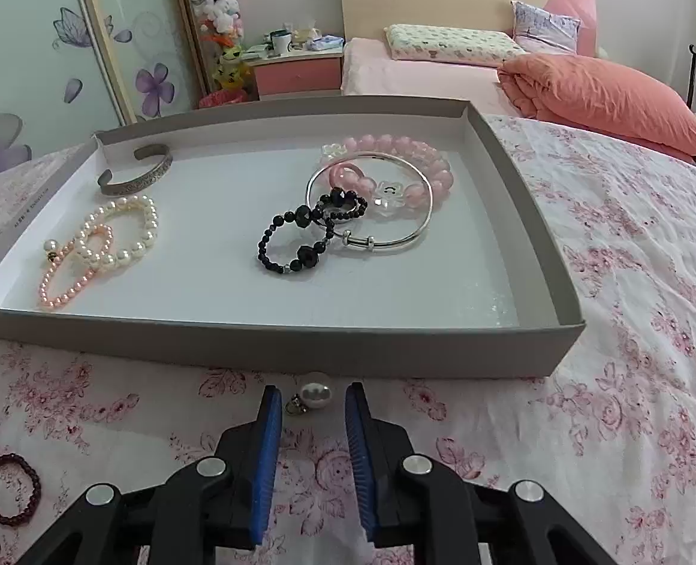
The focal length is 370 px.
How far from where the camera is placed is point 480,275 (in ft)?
0.559

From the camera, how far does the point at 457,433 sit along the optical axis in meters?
0.122

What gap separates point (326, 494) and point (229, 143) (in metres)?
0.259

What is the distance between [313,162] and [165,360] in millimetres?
165

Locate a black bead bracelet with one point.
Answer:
(297,240)

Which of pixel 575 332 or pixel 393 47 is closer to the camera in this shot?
pixel 575 332

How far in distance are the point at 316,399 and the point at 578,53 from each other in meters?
2.357

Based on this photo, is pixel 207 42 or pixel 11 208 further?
pixel 207 42

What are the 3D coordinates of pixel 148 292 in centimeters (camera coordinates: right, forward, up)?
(-10.3, 17.2, -0.4)

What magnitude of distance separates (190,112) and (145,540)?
0.299m

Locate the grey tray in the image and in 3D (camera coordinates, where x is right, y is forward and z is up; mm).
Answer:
[255, 342], at (-31, 119, -20)

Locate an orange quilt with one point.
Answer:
(603, 93)

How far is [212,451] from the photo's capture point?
11.9 cm

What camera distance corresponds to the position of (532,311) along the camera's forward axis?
0.146 m

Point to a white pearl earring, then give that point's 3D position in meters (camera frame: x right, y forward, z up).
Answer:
(316, 391), at (-0.011, 0.127, -0.039)

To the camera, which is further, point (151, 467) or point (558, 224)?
point (558, 224)

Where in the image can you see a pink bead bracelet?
(440,180)

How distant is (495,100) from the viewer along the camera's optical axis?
111.2cm

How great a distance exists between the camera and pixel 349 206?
19.8cm

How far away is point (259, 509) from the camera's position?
66 millimetres

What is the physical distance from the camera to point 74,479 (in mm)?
105

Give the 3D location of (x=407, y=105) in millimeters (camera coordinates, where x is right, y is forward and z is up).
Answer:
(46, 253, 133)

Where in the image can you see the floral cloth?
(644, 363)
